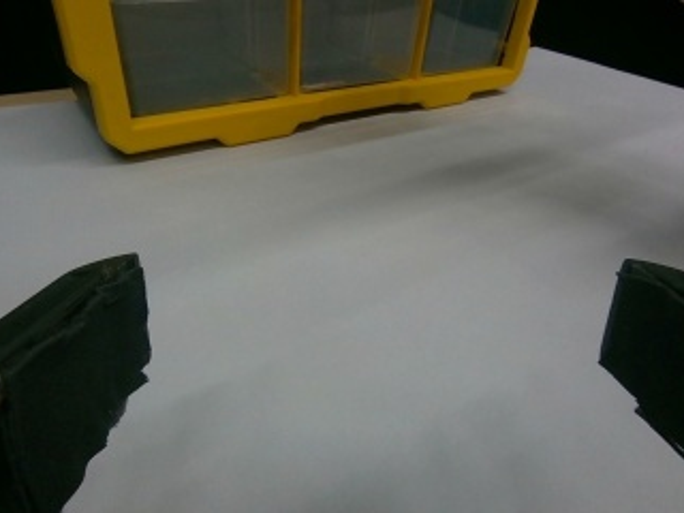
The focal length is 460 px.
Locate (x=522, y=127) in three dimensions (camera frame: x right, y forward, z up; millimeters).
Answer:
(154, 398, 111)

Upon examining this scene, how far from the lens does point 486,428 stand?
16.0cm

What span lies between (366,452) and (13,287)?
6.23 inches

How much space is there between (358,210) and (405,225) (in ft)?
0.093

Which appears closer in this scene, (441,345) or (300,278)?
(441,345)

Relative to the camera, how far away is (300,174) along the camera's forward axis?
292 mm

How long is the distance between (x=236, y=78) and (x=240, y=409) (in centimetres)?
23.3

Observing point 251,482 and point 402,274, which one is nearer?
point 251,482

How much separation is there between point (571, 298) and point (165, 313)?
18.3cm

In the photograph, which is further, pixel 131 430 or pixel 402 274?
pixel 402 274

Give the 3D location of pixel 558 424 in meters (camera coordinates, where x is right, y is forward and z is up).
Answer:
(0.076, 0.164, -0.059)

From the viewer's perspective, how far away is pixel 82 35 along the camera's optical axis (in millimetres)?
235

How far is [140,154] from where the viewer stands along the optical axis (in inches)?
11.48

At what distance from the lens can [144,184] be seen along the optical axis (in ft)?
0.866

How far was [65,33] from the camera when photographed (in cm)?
23.8

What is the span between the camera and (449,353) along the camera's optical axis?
185 millimetres

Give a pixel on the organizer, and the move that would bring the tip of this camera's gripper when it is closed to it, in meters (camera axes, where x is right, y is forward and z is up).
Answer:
[253, 122], offset (-0.069, 0.206, 0.099)

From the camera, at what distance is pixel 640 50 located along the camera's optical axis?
603 millimetres
